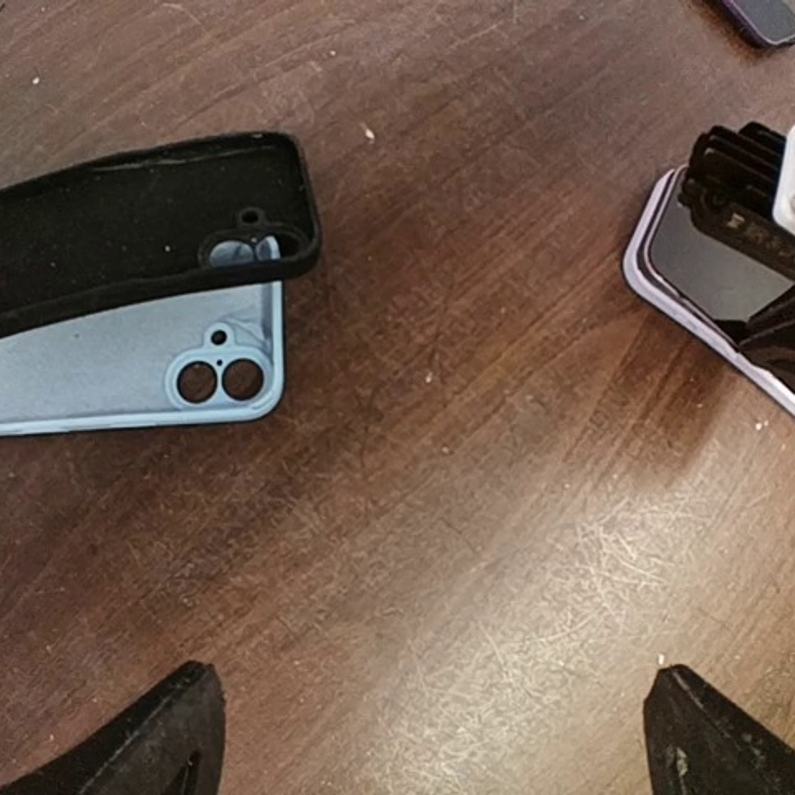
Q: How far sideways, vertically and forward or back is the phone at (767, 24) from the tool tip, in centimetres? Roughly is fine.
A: The move is 23 cm to the right, 22 cm up and 31 cm forward.
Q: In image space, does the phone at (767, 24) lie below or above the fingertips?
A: In the photo, the phone at (767, 24) is above the fingertips.
